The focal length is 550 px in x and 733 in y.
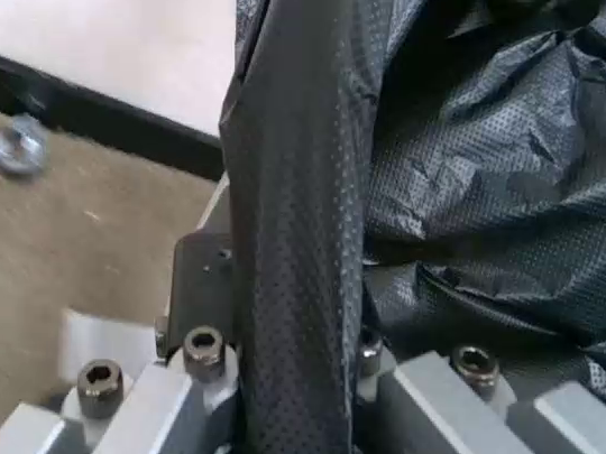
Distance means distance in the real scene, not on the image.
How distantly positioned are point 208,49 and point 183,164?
13.7 centimetres

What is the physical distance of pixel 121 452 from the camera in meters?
0.078

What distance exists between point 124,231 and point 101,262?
0.131ft

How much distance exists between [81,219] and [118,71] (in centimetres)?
12.3

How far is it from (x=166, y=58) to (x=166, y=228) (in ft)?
0.489

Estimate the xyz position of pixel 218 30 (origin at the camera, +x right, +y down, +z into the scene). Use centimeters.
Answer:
(-8.2, -14.2, 51.6)

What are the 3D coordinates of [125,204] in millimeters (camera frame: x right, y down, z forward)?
(-197, -18, 584)

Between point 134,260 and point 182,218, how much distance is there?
0.078 m

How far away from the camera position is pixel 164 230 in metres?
0.602

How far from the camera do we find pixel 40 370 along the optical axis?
1.537 feet

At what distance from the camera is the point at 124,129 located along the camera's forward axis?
0.582 m

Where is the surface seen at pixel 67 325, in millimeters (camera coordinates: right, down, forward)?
(-223, 72, 498)

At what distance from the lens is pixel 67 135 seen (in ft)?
1.871

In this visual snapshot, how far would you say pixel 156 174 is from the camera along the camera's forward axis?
622 mm

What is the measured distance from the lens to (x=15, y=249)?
1.615 feet

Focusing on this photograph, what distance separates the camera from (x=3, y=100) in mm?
525

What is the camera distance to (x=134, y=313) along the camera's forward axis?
1.784 feet
